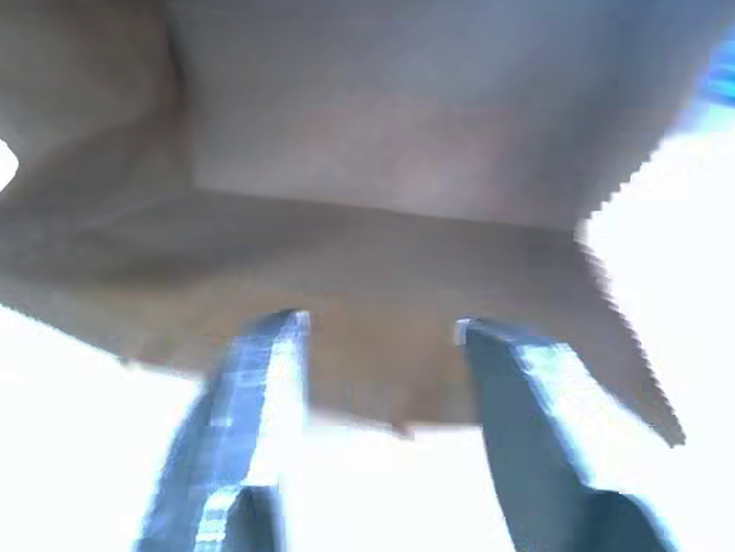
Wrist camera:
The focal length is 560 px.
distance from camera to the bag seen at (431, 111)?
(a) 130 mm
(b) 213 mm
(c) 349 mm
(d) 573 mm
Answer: b
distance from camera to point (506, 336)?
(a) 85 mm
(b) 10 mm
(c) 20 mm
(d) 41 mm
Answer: a
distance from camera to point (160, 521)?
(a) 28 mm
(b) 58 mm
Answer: b
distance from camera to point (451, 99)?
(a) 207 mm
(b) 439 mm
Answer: a
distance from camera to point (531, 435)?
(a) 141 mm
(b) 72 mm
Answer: b
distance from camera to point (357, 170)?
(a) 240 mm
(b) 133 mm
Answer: a
